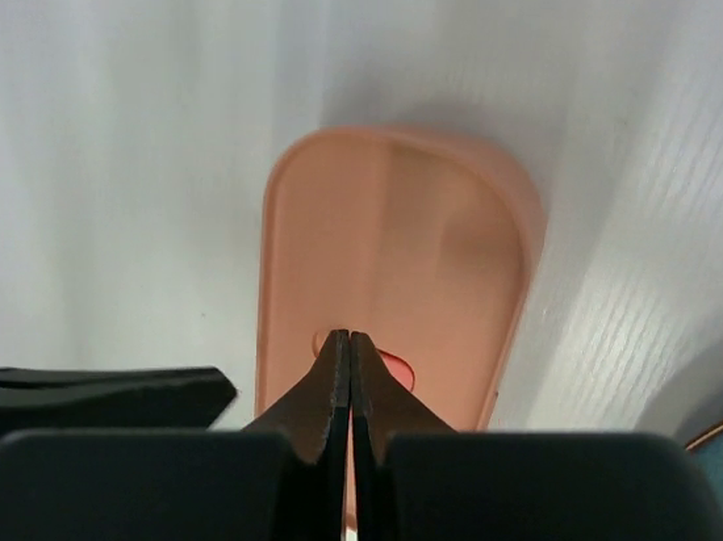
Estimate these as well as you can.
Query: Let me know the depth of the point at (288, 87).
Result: approximately 23.7 centimetres
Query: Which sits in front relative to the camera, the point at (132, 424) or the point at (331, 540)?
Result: the point at (331, 540)
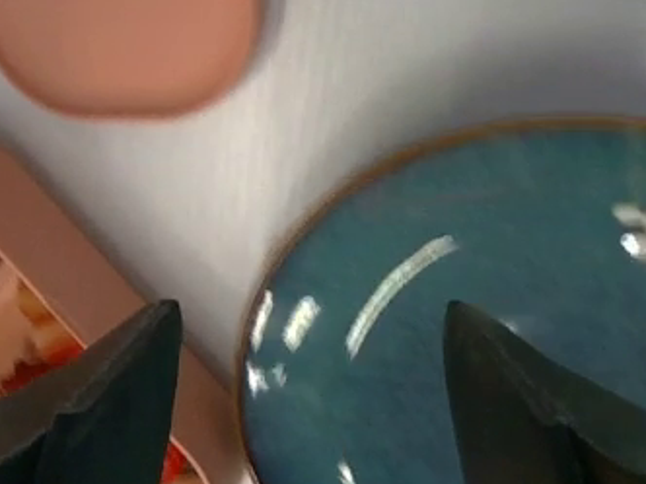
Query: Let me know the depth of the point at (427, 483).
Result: approximately 27.8 centimetres
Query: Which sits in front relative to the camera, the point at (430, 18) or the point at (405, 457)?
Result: the point at (430, 18)
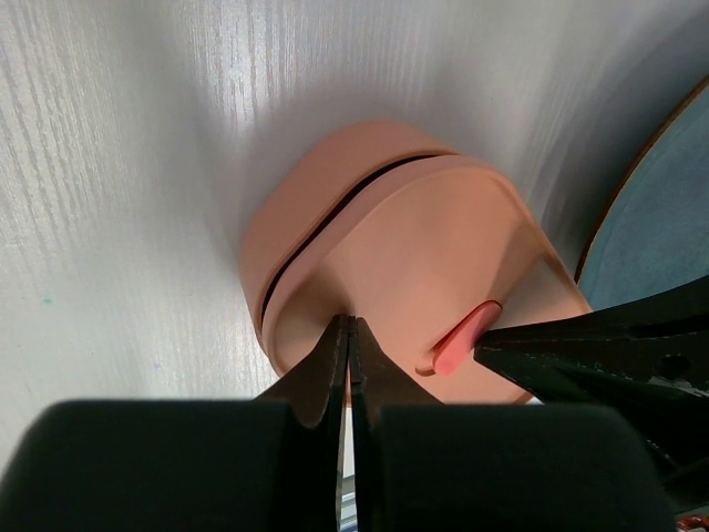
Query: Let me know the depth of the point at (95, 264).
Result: approximately 15.5 centimetres
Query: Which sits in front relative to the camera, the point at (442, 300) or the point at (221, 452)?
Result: the point at (221, 452)
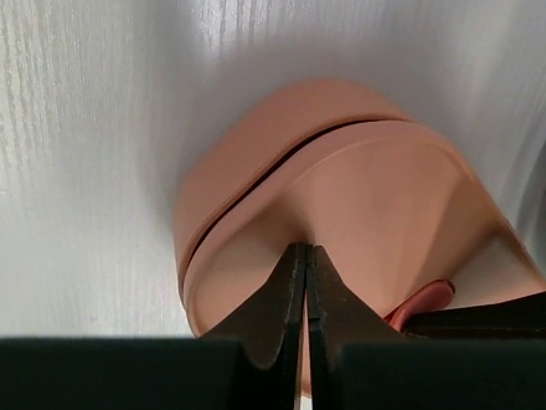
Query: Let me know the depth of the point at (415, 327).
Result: approximately 18.0 centimetres
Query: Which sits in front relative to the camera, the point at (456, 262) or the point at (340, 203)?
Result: the point at (340, 203)
